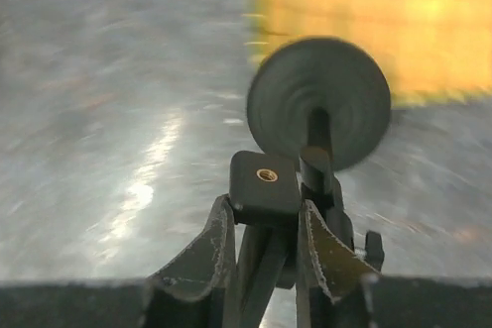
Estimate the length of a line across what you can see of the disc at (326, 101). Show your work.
True span ~ 11.3 cm
Opposite edges: (251, 85), (390, 116)
Span in pixels = sqrt((390 - 251)**2 + (116 - 85)**2) = 142 px
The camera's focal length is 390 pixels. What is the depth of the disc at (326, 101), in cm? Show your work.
Depth = focal length * true span / span in pixels = 390 * 11.3 / 142 = 31.0 cm
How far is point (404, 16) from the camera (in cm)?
33.4
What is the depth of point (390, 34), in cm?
33.4
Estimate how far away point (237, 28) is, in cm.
35.1
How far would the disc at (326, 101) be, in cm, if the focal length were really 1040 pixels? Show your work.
Depth = focal length * true span / span in pixels = 1040 * 11.3 / 142 = 82.8 cm
